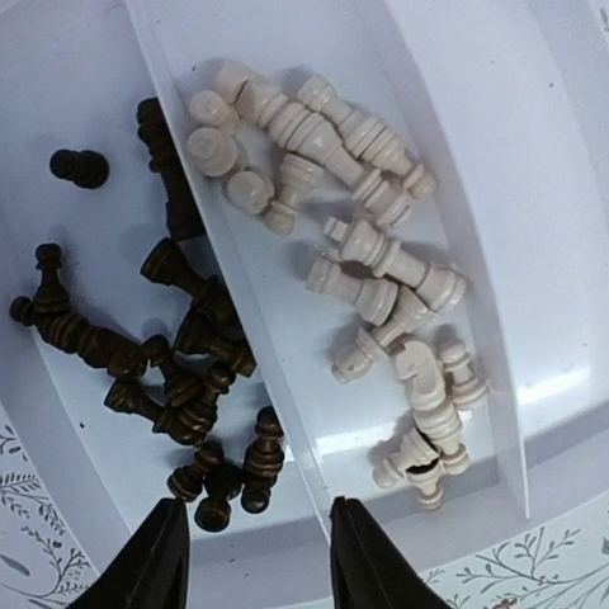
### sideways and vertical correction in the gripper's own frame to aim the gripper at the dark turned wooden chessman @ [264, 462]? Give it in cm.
right 0.2 centimetres / down 4.0 centimetres

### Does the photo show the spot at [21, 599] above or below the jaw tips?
below

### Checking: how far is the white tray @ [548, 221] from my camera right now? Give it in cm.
14.8 centimetres

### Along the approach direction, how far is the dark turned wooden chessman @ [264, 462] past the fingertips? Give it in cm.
5.5 centimetres

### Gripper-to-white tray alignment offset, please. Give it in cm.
right 11.8 centimetres / up 5.2 centimetres

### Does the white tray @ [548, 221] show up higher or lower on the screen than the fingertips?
higher

